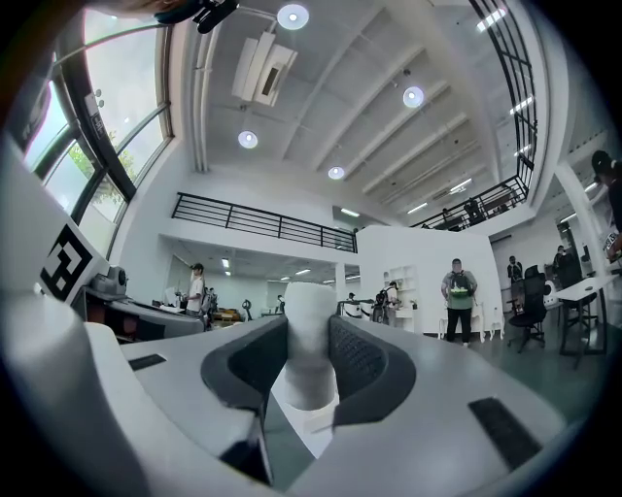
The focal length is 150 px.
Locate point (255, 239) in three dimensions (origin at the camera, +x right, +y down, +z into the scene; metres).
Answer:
(-1.497, -0.189, 3.736)

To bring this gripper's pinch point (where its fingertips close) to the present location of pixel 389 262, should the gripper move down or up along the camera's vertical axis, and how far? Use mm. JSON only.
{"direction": "down", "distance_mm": 414}

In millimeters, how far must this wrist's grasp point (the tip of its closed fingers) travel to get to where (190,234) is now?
4113

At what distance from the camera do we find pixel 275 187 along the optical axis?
466.3 cm

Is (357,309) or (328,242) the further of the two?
(328,242)

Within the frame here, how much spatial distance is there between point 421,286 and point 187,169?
24.078ft

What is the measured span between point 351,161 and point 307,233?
339.7cm

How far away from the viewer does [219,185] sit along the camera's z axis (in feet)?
12.46

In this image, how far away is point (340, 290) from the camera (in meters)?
4.40

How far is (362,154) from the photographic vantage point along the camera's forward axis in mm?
4752

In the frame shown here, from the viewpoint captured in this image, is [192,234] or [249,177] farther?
[249,177]

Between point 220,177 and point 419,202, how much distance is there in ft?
28.04

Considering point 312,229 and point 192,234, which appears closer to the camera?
point 192,234

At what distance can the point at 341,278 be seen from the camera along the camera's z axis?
4.60 meters

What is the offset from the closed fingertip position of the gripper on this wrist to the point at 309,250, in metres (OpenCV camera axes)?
(-0.063, 0.083, 4.305)

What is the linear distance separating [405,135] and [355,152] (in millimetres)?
1919

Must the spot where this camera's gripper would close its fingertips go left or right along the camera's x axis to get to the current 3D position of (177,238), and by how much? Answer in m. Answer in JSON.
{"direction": "left", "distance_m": 3.246}

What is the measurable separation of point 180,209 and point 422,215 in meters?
10.09

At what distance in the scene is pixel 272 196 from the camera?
4.55m

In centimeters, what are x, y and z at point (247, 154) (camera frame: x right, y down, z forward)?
(-224.0, -318.9, 439.4)

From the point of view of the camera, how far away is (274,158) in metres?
4.85

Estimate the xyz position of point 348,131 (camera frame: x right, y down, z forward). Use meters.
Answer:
(1.210, -3.817, 4.079)

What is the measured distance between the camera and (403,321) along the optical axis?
10.697 ft

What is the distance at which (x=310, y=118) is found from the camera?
3.65m

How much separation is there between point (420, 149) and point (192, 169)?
7.60 m
